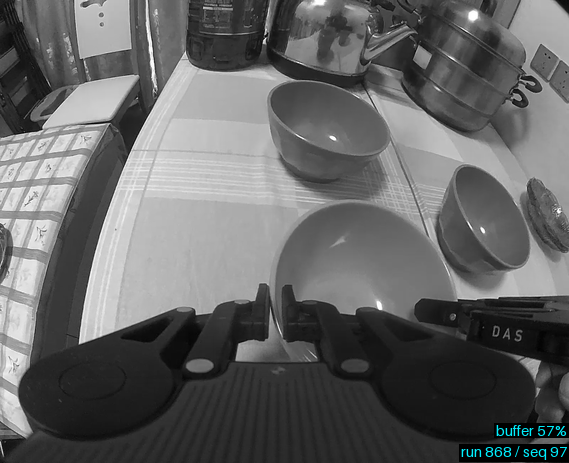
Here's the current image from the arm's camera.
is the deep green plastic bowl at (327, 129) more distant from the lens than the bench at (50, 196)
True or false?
False.
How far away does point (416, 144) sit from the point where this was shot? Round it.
16 in.
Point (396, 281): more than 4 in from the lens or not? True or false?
True.
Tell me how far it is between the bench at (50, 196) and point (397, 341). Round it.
33 in.
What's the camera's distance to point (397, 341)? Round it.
3 in.
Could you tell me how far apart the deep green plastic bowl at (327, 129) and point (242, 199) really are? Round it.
6 in.
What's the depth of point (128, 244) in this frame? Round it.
9 in.
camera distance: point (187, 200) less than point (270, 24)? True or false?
True.
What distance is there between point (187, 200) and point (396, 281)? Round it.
9 in.
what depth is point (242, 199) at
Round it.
11 in.
